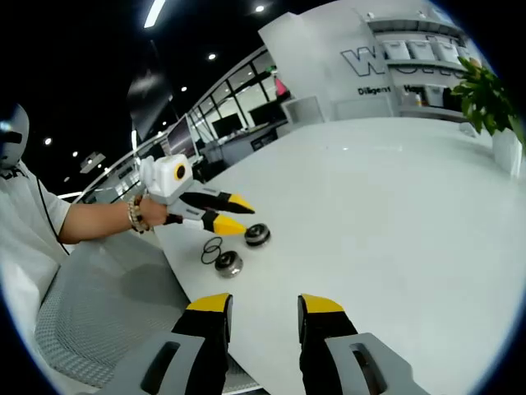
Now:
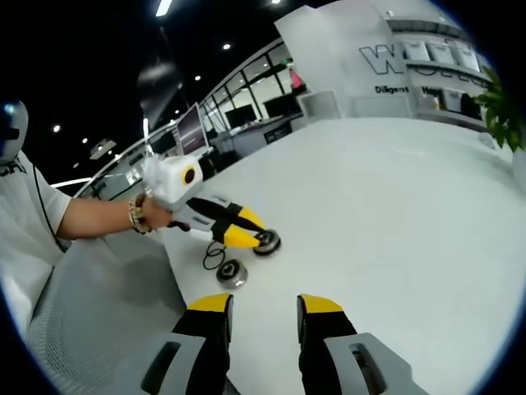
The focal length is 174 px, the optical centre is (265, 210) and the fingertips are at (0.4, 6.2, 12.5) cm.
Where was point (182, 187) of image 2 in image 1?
[175, 182]
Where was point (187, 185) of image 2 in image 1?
[179, 180]
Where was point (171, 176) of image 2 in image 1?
[164, 174]
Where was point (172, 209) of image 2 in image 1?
[166, 203]
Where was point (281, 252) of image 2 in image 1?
[271, 243]
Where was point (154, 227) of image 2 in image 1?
[151, 225]
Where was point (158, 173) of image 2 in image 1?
[152, 172]
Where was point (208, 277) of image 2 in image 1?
[206, 271]
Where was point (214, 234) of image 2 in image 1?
[205, 223]
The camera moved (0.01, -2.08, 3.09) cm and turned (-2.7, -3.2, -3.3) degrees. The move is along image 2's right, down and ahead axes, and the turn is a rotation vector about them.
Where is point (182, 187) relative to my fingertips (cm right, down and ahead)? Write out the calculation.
Same point in image 1: (175, 182)
Lens distortion: too large to triangulate
Depth ~ 21.8 cm
Right of the camera ~ -11.3 cm
Down from the camera ~ -3.2 cm
From the fingertips = (right, down, depth) - fingertips = (-11.3, -3.2, 21.8) - (0.4, 6.2, 12.5) = (-11.7, -9.4, 9.3) cm
Would the fingertips close on that exact spot? no
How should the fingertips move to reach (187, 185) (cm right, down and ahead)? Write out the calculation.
Same point in image 1: (179, 180)
Lens distortion: too large to triangulate
Depth ~ 22.6 cm
Right of the camera ~ -10.9 cm
Down from the camera ~ -3.5 cm
From the fingertips = (right, down, depth) - fingertips = (-10.9, -3.5, 22.6) - (0.4, 6.2, 12.5) = (-11.3, -9.7, 10.1) cm
Would the fingertips close on that exact spot? no
